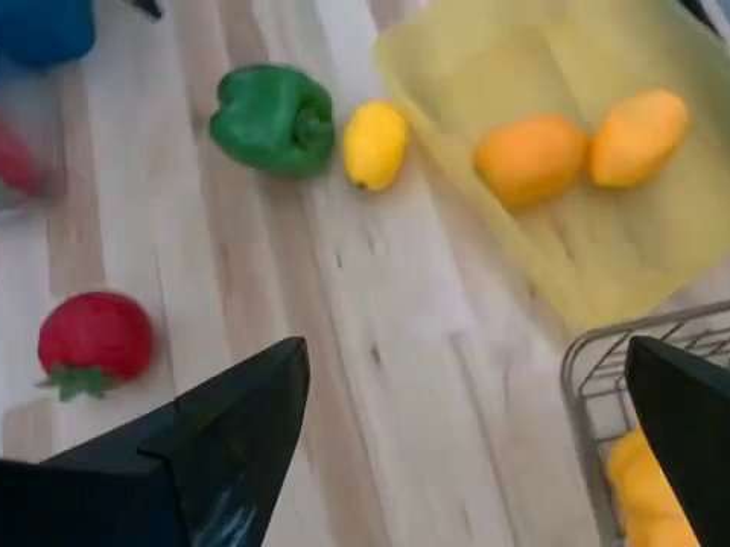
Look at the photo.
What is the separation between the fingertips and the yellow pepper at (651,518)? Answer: 0.209 m
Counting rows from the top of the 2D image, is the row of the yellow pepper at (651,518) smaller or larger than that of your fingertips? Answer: larger
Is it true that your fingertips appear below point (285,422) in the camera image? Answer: no
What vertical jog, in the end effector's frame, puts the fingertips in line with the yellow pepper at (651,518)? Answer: down 0.150 m
